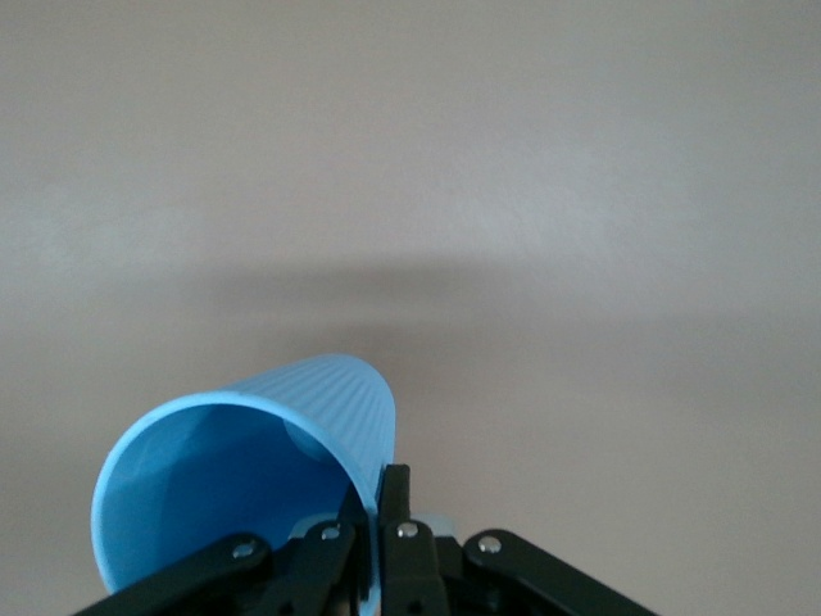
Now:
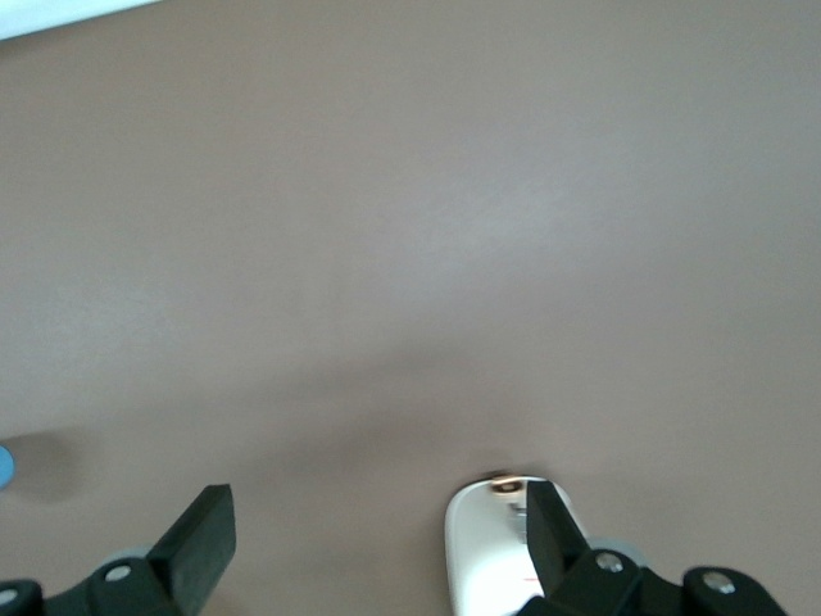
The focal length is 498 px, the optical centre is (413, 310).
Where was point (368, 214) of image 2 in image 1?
[310, 280]
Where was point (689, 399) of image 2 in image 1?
[665, 592]
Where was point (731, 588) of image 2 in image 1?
on the gripper
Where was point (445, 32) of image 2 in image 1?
[454, 59]
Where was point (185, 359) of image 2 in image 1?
[66, 403]
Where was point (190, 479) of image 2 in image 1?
[55, 538]
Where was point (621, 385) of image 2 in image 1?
[583, 556]
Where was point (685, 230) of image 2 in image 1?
[715, 388]
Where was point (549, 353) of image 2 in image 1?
[502, 498]
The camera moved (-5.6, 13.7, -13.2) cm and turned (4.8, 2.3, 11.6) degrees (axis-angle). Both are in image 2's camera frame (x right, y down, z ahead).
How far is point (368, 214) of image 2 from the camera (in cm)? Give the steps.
In image 1: (310, 280)
Lens distortion: small
With the camera's turn undone = (310, 280) rotated by (-4.8, -2.3, -11.6) degrees = (289, 345)
Parallax in y = 345 − 214 = 131 px
Pixels from centre = 345 − 310 = 35 px
Depth = (focal length × move down − pixels from centre × move ahead) ÷ parallax = (498 × 13.7 − 35 × (-13.2)) ÷ 131 = (6822.6 − (-462)) ÷ 131 = 7284.6 ÷ 131 = 55.6 cm
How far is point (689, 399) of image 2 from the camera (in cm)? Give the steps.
In image 1: (665, 592)
Lens distortion: small
With the camera's turn undone = (665, 592) rotated by (-4.8, -2.3, -11.6) degrees = (708, 585)
Parallax in y = 585 − 399 = 186 px
Pixels from centre = 585 − 310 = 275 px
Depth = (focal length × move down − pixels from centre × move ahead) ÷ parallax = (498 × 13.7 − 275 × (-13.2)) ÷ 186 = (6822.6 − (-3630)) ÷ 186 = 10452.6 ÷ 186 = 56.2 cm
